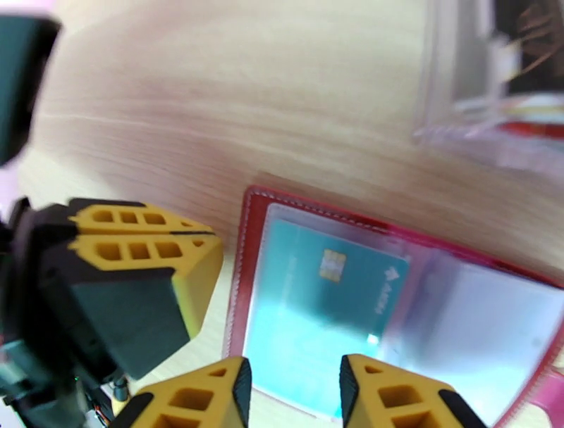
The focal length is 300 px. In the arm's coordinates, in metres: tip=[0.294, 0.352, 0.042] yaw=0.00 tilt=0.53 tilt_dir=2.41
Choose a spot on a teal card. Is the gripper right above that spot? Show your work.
Teal card: at (316, 303)
Where the gripper would land: (324, 331)
Offset right in the picture ~ -0.004 m
Offset up in the picture ~ 0.012 m
Picture right, in the arm's axes = (cos(yaw), sin(yaw)) = (cos(0.00), sin(0.00)) = (1.000, 0.000)
Picture up, in the arm's axes = (-sin(yaw), cos(yaw)) = (0.000, 1.000)
Move = offset right * picture right + offset up * picture up = -0.004 * (1.000, 0.000) + 0.012 * (0.000, 1.000) = (-0.004, 0.012) m
Target = tip + move = (0.294, 0.352) + (-0.004, 0.012) = (0.290, 0.364) m
Distance to move = sqrt((-0.004)**2 + 0.012**2) = 0.013 m
Lined up (within 0.02 m)? 0.013 < 0.02, so yes
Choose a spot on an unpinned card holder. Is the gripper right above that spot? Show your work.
Unpinned card holder: at (238, 281)
Where the gripper would land: (324, 331)
Offset right in the picture ~ -0.044 m
Offset up in the picture ~ 0.014 m
Picture right, in the arm's axes = (cos(yaw), sin(yaw)) = (cos(0.00), sin(0.00)) = (1.000, 0.000)
Picture up, in the arm's axes = (-sin(yaw), cos(yaw)) = (0.000, 1.000)
Move = offset right * picture right + offset up * picture up = -0.044 * (1.000, 0.000) + 0.014 * (0.000, 1.000) = (-0.044, 0.014) m
Target = tip + move = (0.294, 0.352) + (-0.044, 0.014) = (0.250, 0.366) m
Distance to move = sqrt((-0.044)**2 + 0.014**2) = 0.046 m
Lined up (within 0.02 m)? 0.046 >= 0.02, so no
